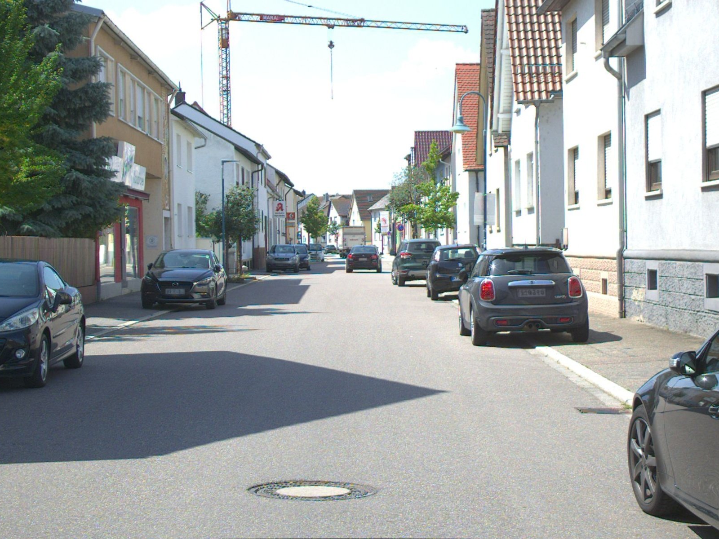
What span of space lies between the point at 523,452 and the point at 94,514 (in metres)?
3.91

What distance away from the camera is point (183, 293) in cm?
3686

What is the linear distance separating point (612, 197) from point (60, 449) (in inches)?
823

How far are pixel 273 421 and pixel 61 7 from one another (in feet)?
76.7

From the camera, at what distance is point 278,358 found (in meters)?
19.8

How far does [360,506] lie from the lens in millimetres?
8831

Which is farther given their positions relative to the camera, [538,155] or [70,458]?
[538,155]

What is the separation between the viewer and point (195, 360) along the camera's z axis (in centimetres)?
2008

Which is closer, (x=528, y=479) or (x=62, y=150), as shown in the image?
(x=528, y=479)

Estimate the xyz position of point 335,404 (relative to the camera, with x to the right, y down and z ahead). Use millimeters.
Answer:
(-229, 1267, 14560)

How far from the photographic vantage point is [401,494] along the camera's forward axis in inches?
370

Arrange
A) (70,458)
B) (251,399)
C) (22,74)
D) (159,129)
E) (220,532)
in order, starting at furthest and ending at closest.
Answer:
1. (159,129)
2. (22,74)
3. (251,399)
4. (70,458)
5. (220,532)

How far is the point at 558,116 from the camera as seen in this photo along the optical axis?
39.4 meters

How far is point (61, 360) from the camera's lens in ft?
56.8

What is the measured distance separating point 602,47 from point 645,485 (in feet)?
79.1

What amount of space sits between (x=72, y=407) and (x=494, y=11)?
42.8 meters

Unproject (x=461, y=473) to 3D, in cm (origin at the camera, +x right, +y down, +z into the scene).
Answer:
(68, 134, 1022)

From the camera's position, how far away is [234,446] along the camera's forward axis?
11.3 metres

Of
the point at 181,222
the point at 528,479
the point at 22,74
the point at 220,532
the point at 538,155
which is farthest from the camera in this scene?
the point at 181,222

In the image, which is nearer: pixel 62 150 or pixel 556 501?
pixel 556 501

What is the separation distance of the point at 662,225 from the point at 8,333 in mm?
12837

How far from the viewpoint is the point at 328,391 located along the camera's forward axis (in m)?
15.7

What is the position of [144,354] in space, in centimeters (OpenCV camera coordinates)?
(-296, 116, 2118)
